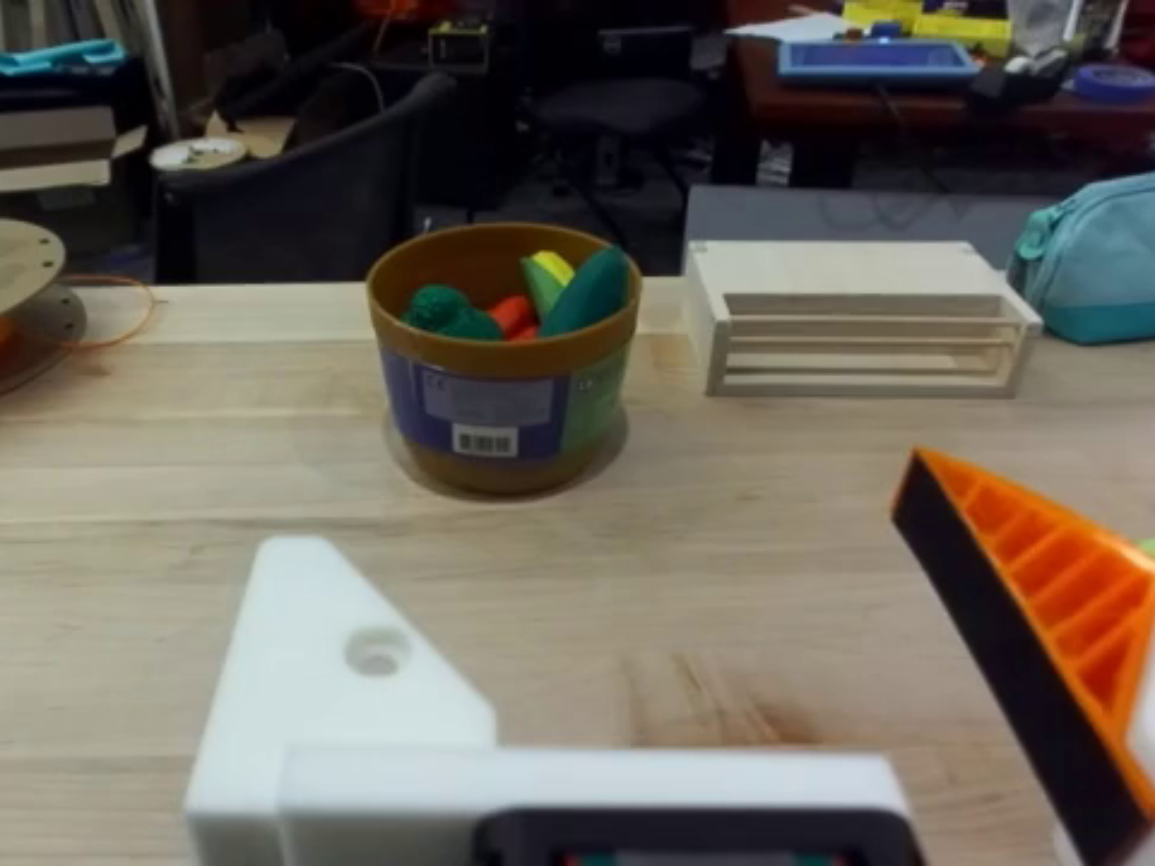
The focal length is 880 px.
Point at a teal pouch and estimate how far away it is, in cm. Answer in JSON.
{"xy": [1139, 256], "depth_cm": 55.3}
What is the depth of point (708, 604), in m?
0.395
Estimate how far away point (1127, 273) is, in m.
0.554
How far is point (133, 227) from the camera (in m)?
2.798
